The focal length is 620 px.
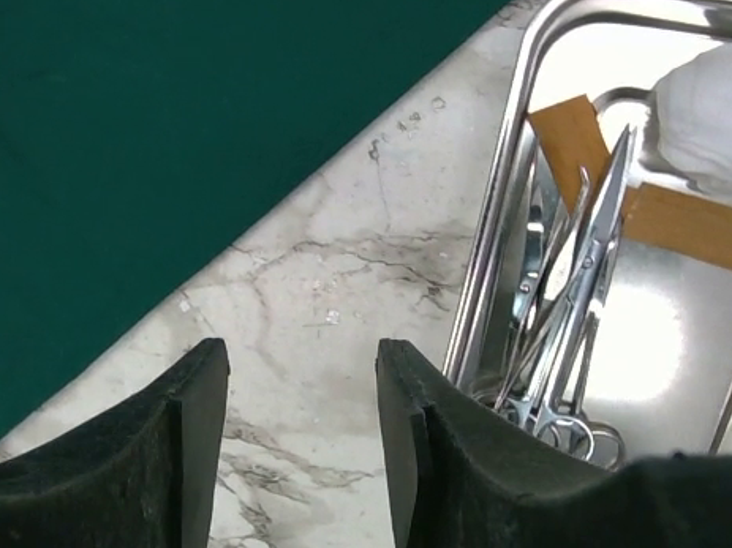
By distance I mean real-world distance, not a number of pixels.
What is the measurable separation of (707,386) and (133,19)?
318mm

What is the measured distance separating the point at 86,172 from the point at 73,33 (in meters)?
0.070

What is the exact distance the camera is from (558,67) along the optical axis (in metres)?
0.266

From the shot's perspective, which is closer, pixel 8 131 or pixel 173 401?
pixel 173 401

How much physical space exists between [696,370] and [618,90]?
127 mm

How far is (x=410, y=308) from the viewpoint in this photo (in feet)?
0.999

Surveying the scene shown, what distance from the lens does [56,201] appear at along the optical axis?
0.328 metres

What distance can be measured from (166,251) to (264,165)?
7.2cm

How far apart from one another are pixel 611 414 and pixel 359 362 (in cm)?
12.0

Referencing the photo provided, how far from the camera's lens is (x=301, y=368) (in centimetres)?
32.3

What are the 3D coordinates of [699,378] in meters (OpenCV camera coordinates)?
(0.147, 0.046, 0.282)

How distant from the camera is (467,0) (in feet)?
0.875

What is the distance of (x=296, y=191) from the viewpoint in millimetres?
303

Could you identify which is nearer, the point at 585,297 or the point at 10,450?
the point at 585,297

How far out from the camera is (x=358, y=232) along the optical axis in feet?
0.989

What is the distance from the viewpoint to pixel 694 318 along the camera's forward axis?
0.276 m

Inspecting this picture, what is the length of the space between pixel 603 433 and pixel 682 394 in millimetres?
38

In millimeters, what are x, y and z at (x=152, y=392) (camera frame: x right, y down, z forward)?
(-37, 20, 104)

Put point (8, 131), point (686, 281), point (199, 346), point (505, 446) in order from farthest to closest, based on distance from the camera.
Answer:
point (8, 131) → point (686, 281) → point (199, 346) → point (505, 446)

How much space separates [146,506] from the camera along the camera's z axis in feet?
0.250

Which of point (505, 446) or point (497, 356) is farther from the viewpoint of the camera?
point (497, 356)

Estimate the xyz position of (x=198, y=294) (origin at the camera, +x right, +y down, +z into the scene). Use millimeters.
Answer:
(-89, 11, 326)

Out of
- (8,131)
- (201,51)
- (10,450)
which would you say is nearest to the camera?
(201,51)
